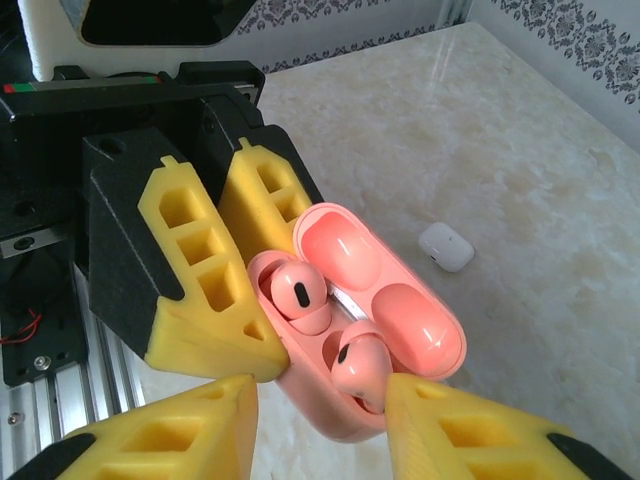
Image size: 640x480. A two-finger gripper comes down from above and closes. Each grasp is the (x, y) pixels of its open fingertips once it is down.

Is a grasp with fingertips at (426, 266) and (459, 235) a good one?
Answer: Yes

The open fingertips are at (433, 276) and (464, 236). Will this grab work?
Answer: Yes

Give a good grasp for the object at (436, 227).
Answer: [[418, 230], [468, 272]]

